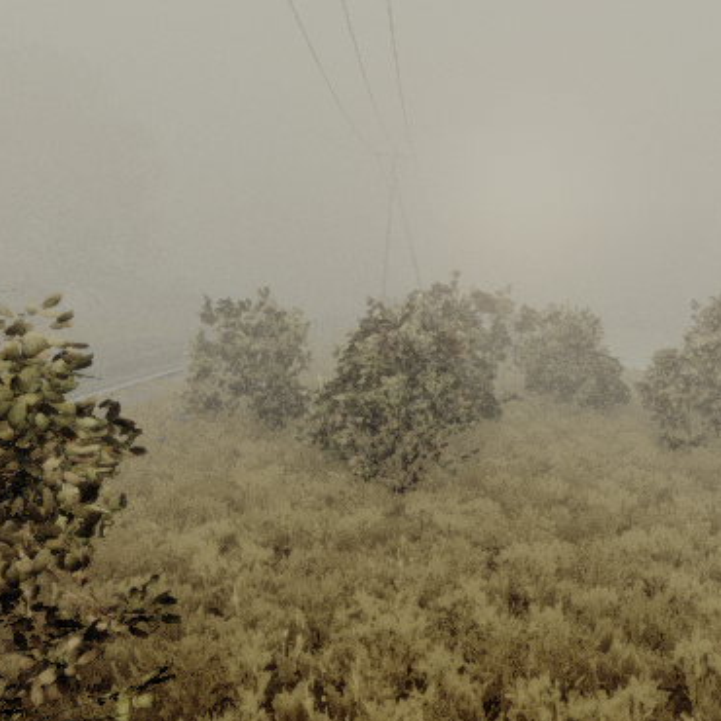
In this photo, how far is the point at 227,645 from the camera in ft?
18.4

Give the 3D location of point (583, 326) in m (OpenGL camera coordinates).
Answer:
(6.19, 0.90, -16.73)

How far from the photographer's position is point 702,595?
20.4 ft

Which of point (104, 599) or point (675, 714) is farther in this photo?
point (104, 599)

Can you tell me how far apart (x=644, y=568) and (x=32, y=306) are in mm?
7208

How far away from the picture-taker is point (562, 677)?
5163 millimetres

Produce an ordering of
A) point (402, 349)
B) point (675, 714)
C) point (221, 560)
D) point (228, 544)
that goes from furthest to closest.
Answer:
1. point (402, 349)
2. point (228, 544)
3. point (221, 560)
4. point (675, 714)

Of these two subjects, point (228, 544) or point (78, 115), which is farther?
point (78, 115)

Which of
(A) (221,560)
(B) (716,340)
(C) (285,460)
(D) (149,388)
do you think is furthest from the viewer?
(D) (149,388)

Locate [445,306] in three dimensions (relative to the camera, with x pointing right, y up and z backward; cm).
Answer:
(194, 115, -1384)

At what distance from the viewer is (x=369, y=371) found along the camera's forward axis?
33.2ft

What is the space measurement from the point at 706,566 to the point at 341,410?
242 inches

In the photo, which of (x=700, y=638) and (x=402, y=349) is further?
(x=402, y=349)

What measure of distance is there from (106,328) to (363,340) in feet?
107

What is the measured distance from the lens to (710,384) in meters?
12.1

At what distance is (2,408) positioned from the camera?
12.3 feet

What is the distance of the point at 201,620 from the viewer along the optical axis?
6126 mm

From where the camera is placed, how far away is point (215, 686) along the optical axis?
5154 mm

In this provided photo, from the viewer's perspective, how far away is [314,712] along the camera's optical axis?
5.18 meters
